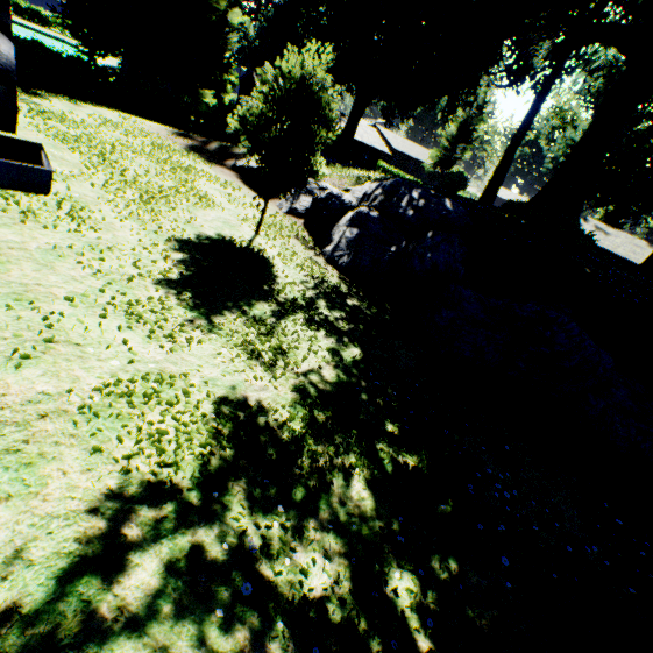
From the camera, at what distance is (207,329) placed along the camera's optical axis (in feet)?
21.7

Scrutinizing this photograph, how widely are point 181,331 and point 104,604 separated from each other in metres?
4.02

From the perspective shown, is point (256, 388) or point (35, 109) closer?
point (256, 388)

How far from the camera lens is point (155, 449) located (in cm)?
411

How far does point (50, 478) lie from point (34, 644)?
1281 millimetres

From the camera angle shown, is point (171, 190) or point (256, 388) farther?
point (171, 190)

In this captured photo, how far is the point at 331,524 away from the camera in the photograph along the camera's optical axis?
14.7 ft

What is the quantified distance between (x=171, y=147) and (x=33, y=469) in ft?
56.9

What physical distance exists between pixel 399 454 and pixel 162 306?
474 cm

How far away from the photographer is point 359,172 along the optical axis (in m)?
18.9

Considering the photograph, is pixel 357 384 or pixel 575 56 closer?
pixel 357 384

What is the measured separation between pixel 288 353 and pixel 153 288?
283cm

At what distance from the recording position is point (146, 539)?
332 centimetres

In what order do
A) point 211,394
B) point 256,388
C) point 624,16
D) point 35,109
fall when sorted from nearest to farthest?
point 211,394 < point 256,388 < point 35,109 < point 624,16

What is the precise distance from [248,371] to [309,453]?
5.78 feet

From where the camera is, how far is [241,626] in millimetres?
3088

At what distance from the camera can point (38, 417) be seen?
381 cm

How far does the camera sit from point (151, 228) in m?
9.21

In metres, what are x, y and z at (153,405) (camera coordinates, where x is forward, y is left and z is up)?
(4.52, 2.12, -0.96)

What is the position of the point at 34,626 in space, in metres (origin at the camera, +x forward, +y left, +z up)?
(2.57, 2.02, -2.07)

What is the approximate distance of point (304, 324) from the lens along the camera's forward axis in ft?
26.8

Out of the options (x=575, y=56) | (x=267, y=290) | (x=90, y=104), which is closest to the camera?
(x=267, y=290)

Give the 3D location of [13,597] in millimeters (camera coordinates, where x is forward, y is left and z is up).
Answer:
(2685, 2264, -1956)
